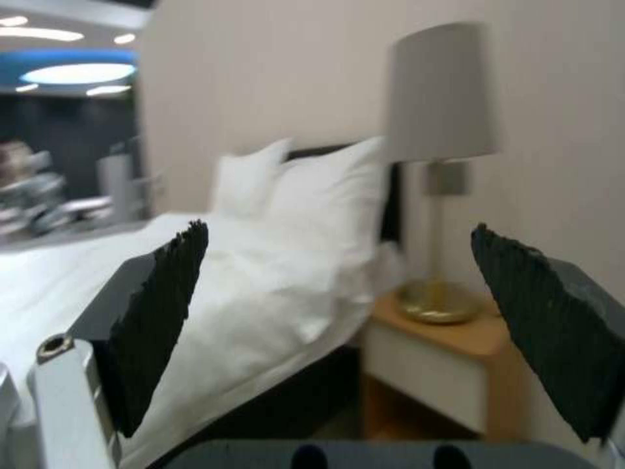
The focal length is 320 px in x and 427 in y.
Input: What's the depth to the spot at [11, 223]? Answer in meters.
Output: around 4.02 meters
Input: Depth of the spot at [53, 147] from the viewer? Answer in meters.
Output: around 4.33 meters
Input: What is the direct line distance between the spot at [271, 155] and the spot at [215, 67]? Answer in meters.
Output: around 1.15 meters
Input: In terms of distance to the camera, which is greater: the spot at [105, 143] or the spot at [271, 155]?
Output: the spot at [105, 143]
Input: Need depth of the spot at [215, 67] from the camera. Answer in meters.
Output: around 2.52 meters
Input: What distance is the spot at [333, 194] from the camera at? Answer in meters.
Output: around 1.26 meters
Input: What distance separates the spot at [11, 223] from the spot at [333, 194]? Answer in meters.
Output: around 4.81 meters
